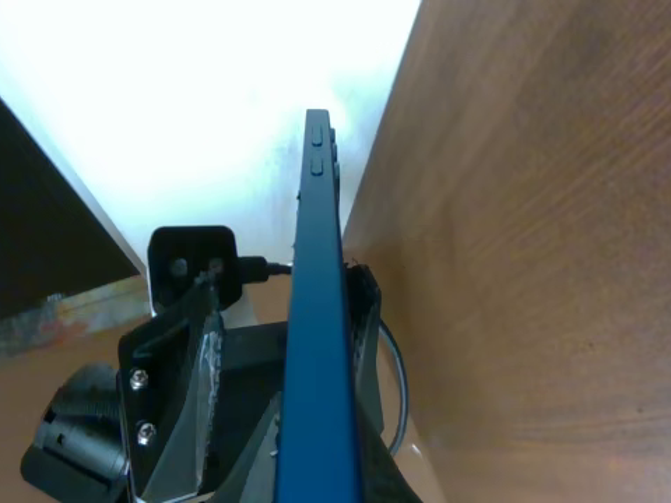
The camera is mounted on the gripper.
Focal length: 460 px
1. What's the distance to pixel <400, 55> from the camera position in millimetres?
497 mm
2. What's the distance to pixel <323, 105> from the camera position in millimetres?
526 mm
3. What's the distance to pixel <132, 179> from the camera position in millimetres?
521 mm
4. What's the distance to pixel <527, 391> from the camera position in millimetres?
460 mm
